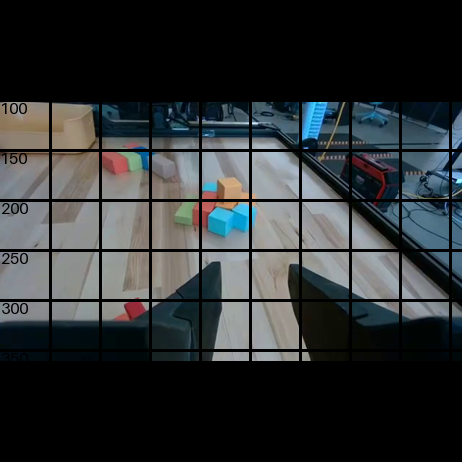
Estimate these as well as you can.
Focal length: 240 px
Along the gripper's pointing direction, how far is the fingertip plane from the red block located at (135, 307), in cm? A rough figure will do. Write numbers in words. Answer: Nine centimetres
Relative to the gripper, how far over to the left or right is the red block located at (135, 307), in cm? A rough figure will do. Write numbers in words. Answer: Left ten centimetres
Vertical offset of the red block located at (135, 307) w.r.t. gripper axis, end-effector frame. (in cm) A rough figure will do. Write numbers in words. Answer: Down nine centimetres
